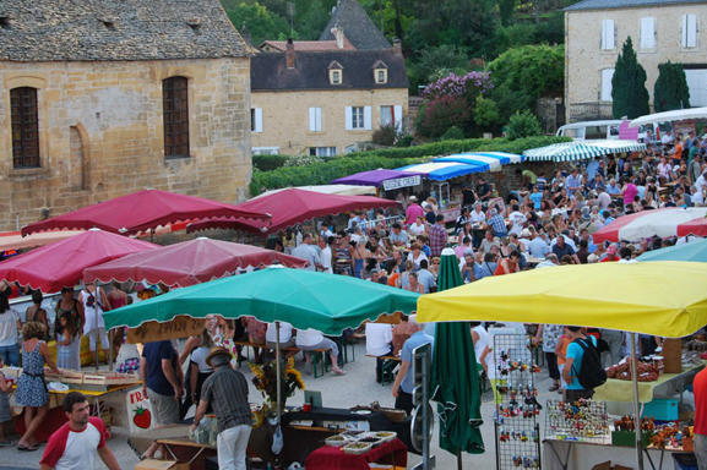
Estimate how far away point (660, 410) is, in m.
10.297
